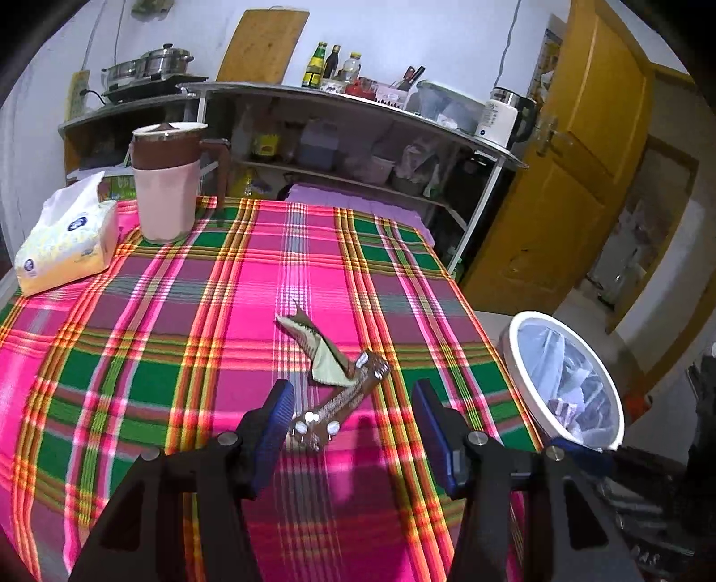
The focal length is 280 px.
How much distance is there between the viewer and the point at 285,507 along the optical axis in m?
0.123

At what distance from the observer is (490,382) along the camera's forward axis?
0.234m

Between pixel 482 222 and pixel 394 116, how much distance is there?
24.63 inches

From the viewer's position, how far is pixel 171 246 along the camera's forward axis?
10.31 inches

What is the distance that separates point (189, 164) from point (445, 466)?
323 millimetres

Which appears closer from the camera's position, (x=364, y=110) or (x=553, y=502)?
(x=553, y=502)

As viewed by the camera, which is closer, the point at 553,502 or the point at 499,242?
the point at 553,502

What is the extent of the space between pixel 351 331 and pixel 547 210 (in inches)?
45.53

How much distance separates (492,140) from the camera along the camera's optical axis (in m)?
0.693

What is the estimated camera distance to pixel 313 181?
1.078 meters

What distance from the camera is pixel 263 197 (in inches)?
43.21

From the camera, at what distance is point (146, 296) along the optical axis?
199mm

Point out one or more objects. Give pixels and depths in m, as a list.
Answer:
- table (134, 314): 0.183 m
- crumpled pale green wrapper (313, 347): 0.194 m
- long brown snack wrapper (340, 403): 0.175 m

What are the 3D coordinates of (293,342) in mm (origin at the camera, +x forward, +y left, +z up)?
(214, 49, -23)

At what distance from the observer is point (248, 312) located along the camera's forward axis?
8.79 inches

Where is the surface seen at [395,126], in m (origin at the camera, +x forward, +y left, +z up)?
(1.024, -0.181, 0.841)

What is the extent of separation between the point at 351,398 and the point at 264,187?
117.8 centimetres

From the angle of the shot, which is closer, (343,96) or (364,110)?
(343,96)
